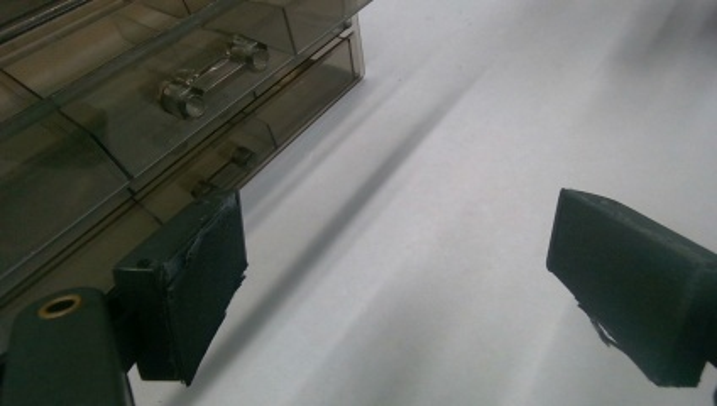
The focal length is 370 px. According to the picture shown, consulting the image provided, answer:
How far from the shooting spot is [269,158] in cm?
20.4

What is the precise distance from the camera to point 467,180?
183 mm

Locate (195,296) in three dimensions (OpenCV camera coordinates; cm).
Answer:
(-3.2, 1.8, 7.1)

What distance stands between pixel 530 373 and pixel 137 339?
124 mm

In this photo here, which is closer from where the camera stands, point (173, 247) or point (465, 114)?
point (173, 247)

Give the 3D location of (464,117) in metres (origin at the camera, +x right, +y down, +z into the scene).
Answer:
(0.061, -0.049, 0.210)

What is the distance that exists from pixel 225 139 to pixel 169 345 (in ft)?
0.41

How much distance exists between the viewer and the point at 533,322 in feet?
0.46

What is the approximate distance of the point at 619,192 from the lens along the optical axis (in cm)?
16.9

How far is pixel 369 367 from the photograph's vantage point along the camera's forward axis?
135 mm

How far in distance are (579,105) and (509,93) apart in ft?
0.12

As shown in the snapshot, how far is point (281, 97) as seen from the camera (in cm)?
19.2

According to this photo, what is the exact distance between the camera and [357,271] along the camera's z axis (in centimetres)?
16.0

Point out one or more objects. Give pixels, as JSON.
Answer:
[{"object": "box", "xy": [127, 110]}, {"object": "clear handle", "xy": [208, 76]}]

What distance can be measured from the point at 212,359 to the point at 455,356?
0.308 feet

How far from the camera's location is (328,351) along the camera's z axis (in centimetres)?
14.1

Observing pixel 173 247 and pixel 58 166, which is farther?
pixel 58 166

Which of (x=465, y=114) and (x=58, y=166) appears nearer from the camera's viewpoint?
(x=58, y=166)
